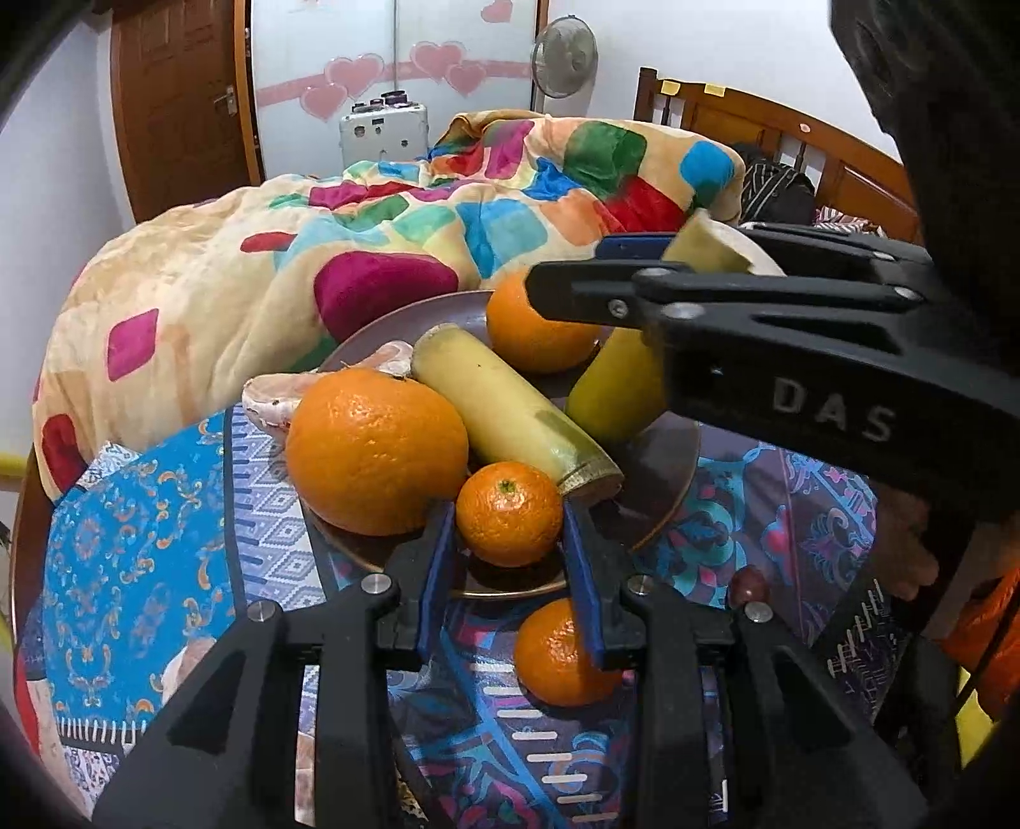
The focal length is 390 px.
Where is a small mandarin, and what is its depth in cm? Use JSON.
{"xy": [510, 513], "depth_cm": 10.7}
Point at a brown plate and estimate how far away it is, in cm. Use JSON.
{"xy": [662, 503], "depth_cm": 14.0}
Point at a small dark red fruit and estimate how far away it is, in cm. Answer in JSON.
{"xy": [748, 583], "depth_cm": 12.4}
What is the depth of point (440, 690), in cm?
11.0
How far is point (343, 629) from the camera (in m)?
0.06
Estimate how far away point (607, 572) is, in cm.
8.4
